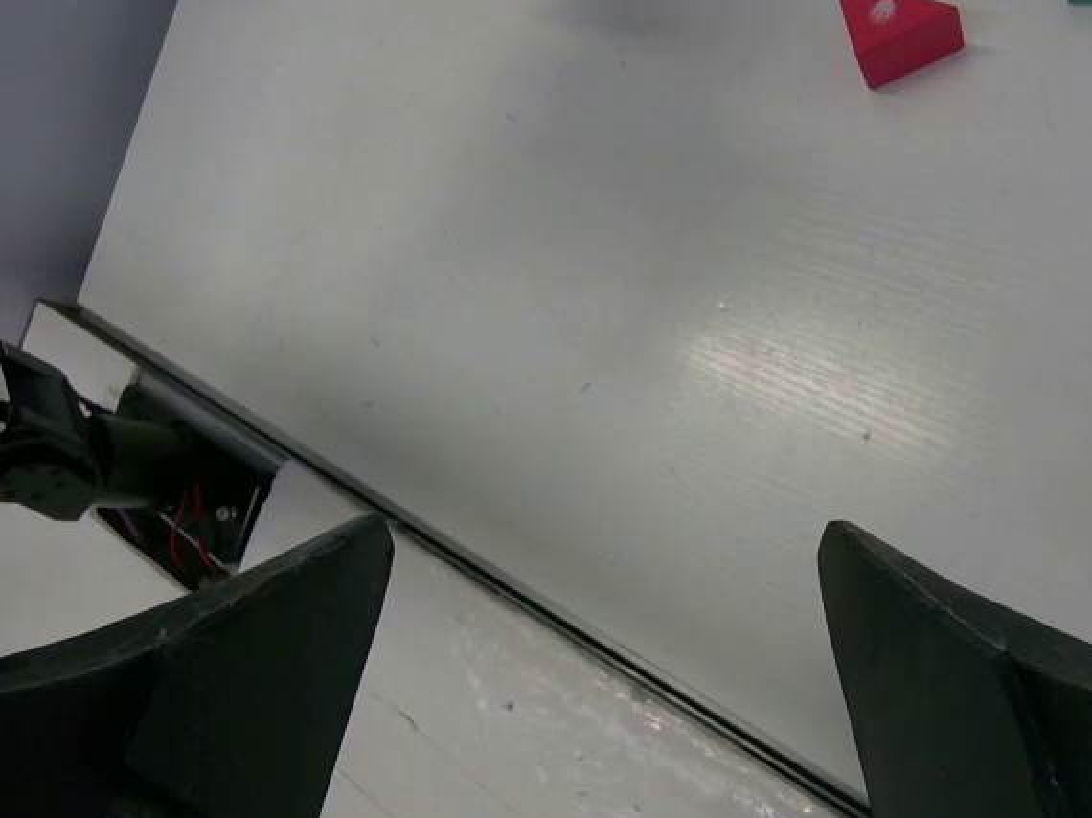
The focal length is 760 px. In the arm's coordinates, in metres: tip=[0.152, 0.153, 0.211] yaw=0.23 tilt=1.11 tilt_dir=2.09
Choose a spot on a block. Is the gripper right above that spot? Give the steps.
Block: at (901, 33)
Going straight down, the gripper lands at: (854, 549)
Gap right in the picture ≈ 0.037 m
Gap up in the picture ≈ 0.209 m
Picture right, in the arm's axes = (cos(yaw), sin(yaw)) = (cos(0.23), sin(0.23)) = (0.974, 0.228)
Picture up, in the arm's axes = (-sin(yaw), cos(yaw)) = (-0.228, 0.974)
Move = gap right × picture right + gap up × picture up = 0.037 × (0.974, 0.228) + 0.209 × (-0.228, 0.974) = (-0.012, 0.212) m
New position = tip + move = (0.152, 0.153) + (-0.012, 0.212) = (0.140, 0.365) m
Length of the move = √((-0.012)² + 0.212²) = 0.212 m
Lined up (within 0.02 m)? 0.212 ≥ 0.02, so no
